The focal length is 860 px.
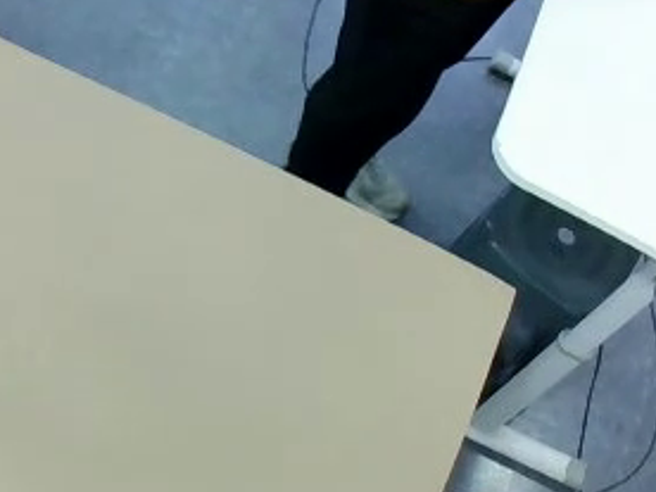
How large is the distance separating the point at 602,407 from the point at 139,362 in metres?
1.362

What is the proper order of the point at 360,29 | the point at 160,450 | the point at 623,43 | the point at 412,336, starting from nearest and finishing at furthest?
1. the point at 160,450
2. the point at 412,336
3. the point at 623,43
4. the point at 360,29

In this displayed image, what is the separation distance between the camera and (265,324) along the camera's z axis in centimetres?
77.4

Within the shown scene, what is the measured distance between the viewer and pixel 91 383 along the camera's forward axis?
27.99 inches

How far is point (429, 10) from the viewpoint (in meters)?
1.201

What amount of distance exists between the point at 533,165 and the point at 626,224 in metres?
0.126

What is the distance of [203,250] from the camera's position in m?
0.796

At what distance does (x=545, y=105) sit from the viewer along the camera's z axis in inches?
39.09

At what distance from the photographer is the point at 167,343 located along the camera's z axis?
74.4cm

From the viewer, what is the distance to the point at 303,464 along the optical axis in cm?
72.0

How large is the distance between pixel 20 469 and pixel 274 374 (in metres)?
0.235

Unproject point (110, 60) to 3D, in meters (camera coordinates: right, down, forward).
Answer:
(-0.512, -0.447, 1.985)

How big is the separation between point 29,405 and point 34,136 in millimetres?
280

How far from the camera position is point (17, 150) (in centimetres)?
80.4

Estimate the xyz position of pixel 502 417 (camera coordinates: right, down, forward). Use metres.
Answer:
(0.334, 0.318, 1.585)

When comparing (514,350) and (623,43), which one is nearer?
(623,43)

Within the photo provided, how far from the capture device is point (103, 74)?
6.420 ft

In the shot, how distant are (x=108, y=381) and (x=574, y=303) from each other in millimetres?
934

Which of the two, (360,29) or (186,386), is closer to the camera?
(186,386)

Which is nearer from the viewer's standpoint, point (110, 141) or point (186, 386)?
point (186, 386)

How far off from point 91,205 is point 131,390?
0.621ft

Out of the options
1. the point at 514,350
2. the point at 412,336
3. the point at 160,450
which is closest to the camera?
the point at 160,450

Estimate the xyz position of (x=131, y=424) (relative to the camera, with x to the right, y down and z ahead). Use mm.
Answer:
(-163, 151, 702)
